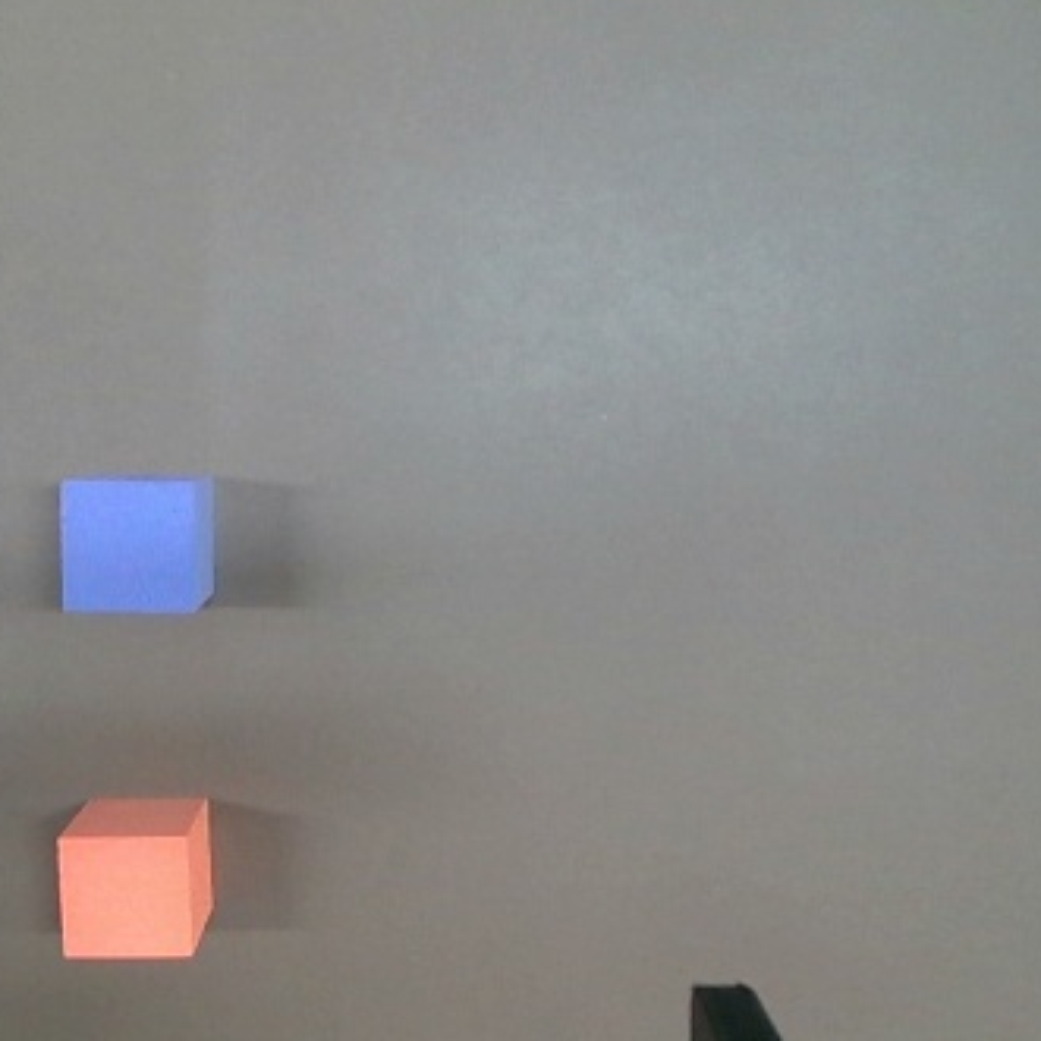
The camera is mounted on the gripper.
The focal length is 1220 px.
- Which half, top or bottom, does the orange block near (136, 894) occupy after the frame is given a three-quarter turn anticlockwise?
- Top.
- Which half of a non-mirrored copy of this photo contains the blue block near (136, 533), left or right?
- Left.
